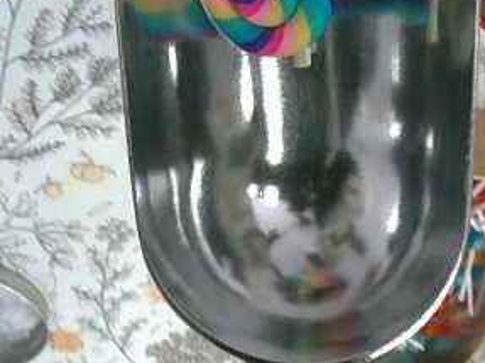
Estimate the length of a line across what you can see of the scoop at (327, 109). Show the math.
Physical size ≈ 5.7 cm
Edges: (129, 109), (472, 109)
Size in the image = 472 − 129 = 343 px
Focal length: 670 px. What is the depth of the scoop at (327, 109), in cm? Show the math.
Depth = focal length × physical size / size in the image = 670 × 5.7 / 343 = 11.1 cm
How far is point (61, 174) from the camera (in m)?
0.294
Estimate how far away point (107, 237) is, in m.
0.327
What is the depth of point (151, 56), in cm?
10.7
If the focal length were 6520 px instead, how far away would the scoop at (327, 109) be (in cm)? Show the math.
Depth = focal length × physical size / size in the image = 6520 × 5.7 / 343 = 108.3 cm
